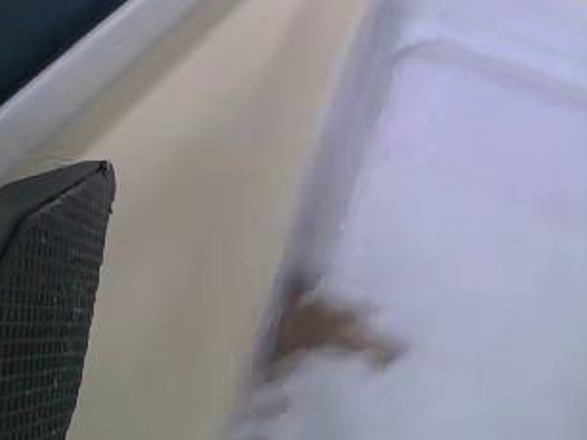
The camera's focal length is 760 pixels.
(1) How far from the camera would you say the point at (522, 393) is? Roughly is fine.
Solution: Maybe 6 in.
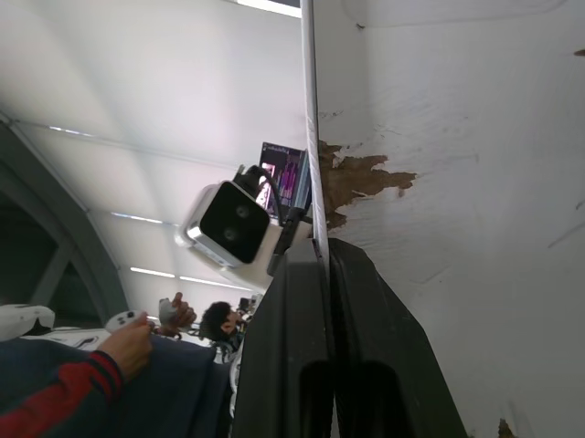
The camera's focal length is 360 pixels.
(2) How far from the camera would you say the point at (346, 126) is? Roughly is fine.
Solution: Maybe 5 in.
